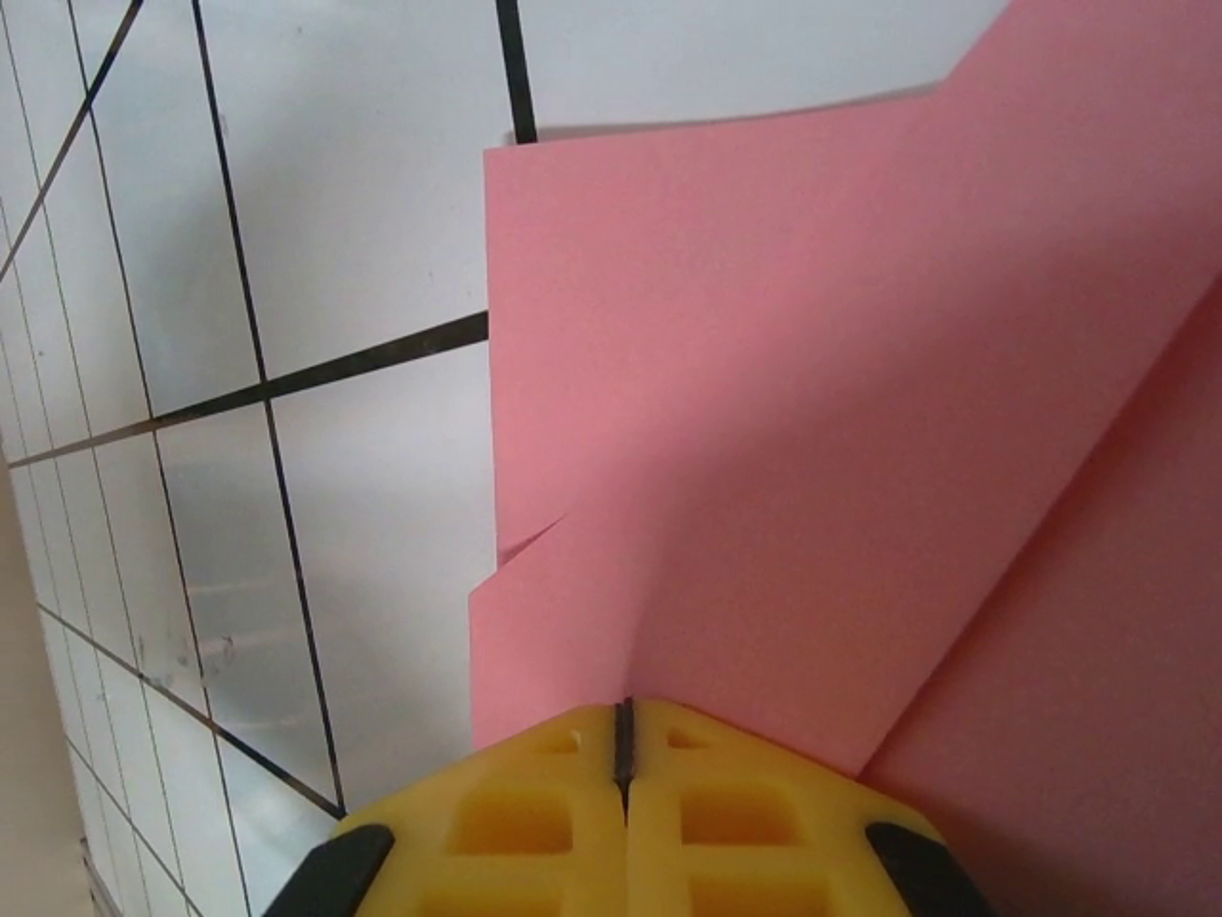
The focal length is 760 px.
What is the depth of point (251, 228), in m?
0.157
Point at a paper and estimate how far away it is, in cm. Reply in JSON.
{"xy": [821, 495], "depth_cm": 7.1}
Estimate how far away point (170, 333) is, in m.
0.209
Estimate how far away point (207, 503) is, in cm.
21.1
